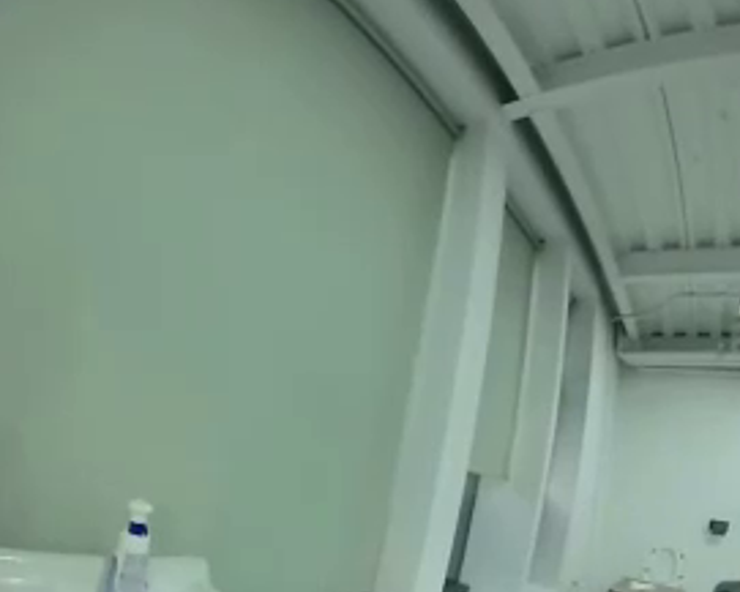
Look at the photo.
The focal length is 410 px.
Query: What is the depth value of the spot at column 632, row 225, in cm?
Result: approximately 246.7 centimeters
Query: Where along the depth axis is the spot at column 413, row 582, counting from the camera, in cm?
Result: approximately 106.7 centimeters
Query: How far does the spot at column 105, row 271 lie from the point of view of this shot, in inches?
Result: approximately 28.1 inches
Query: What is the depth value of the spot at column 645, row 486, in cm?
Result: approximately 288.7 centimeters
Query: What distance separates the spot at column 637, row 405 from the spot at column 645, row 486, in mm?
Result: approximately 732 millimeters
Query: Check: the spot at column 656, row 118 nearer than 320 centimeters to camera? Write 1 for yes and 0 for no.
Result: 1
